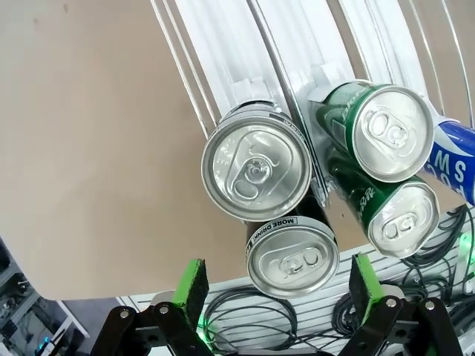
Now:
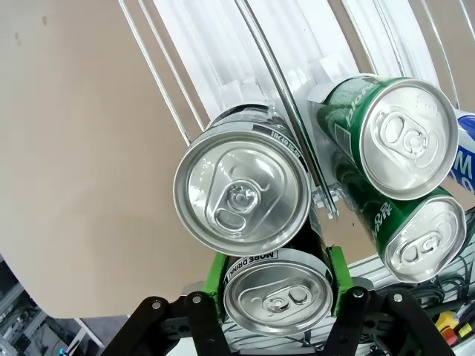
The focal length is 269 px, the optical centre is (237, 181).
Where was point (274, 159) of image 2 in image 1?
[285, 141]
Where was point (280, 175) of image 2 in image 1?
[288, 154]
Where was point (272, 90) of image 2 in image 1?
[277, 89]
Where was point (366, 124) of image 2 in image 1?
[358, 120]
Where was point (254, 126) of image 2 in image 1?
[270, 114]
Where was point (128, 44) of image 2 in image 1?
[147, 38]
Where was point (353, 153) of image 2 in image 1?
[347, 142]
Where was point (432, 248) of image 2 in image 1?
[409, 227]
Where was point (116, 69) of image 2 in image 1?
[133, 59]
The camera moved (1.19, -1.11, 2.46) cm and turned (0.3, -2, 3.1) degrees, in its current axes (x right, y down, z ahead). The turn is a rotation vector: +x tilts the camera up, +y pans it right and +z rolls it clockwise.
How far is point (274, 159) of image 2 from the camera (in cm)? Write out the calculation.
Match in image 1: (285, 141)
Lens distortion: small
With the camera's turn undone = (285, 141) rotated by (-0.3, 2, -3.1) degrees = (292, 139)
Disparity in y = 139 - 159 = -20 px
Pixels from centre = 139 - 181 = -42 px
Depth = (focal length * move down - pixels from centre * move ahead) / disparity = (269 * (-1.11) - (-42) * 2.46) / (-20) = (-298.59 - (-103.32)) / (-20) = -195.27 / (-20) = 9.8 cm
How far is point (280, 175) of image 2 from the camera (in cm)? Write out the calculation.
Match in image 1: (288, 154)
Lens distortion: small
With the camera's turn undone = (288, 154) rotated by (-0.3, 2, -3.1) degrees = (296, 152)
Disparity in y = 152 - 175 = -23 px
Pixels from centre = 152 - 181 = -29 px
Depth = (focal length * move down - pixels from centre * move ahead) / disparity = (269 * (-1.11) - (-29) * 2.46) / (-23) = (-298.59 - (-71.34)) / (-23) = -227.25 / (-23) = 9.9 cm
